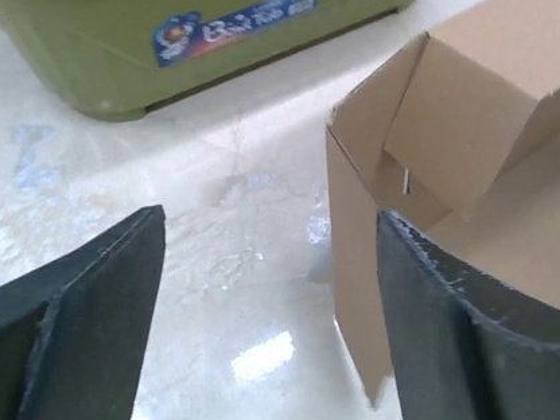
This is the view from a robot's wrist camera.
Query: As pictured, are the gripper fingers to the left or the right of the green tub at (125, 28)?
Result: right
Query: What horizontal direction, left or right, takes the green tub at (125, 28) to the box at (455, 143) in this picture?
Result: right
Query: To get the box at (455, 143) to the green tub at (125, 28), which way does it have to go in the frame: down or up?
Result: up
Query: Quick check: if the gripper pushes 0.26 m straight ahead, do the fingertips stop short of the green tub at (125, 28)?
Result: no
